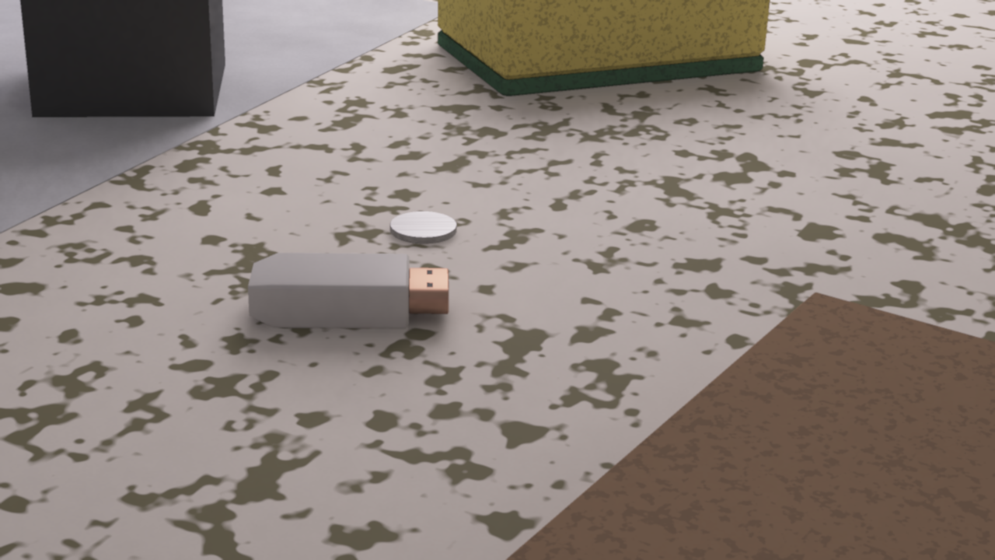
<question>Compare the depth of the sponge at (601, 41) and the plug. Which is farther?
a: the plug
b: the sponge</question>
<answer>b</answer>
<question>The plug — real length?
a: 22 mm
b: 103 mm
c: 48 mm</question>
<answer>c</answer>
